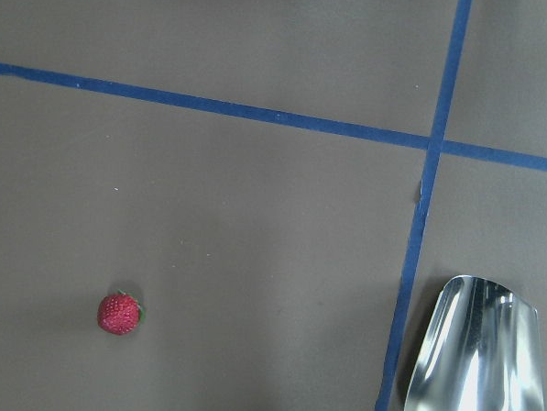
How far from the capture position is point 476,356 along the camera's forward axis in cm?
31.0

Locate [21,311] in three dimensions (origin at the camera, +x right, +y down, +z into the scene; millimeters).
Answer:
(-208, 88, 346)

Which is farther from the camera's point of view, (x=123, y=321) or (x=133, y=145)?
(x=133, y=145)

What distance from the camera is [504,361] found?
30.8 cm

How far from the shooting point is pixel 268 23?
32.9cm

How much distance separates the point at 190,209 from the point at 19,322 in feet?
0.563

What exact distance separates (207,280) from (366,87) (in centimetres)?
19.5

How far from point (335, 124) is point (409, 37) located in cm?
8.5

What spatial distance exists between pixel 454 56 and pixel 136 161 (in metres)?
0.258

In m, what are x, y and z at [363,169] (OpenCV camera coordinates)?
(0.069, -0.028, 0.328)

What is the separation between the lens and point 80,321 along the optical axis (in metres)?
0.344

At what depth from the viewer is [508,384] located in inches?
12.07

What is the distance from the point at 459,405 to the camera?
308 millimetres

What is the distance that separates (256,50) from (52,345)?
0.290m

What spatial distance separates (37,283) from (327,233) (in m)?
0.241

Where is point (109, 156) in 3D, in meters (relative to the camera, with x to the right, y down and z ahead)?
(-0.132, -0.039, 0.339)

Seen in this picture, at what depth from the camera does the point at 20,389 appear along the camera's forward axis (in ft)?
1.142

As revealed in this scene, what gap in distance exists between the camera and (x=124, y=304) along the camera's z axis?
32.0 centimetres

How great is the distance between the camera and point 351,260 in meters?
0.331

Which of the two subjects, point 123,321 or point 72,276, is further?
point 72,276
